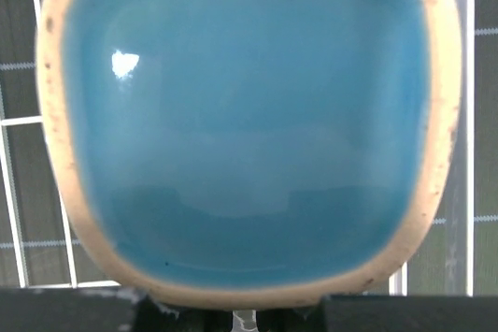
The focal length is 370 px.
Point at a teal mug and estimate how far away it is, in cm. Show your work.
Position in the image: (248, 122)
Edges: (45, 135), (453, 135)
Apparent size = 453 - 45 = 408 px
True size ≈ 7.2 cm
Depth = focal length * true size / apparent size = 370 * 7.2 / 408 = 6.5 cm
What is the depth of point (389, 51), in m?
0.063
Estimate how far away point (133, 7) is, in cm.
6.1
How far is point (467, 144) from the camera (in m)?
0.212
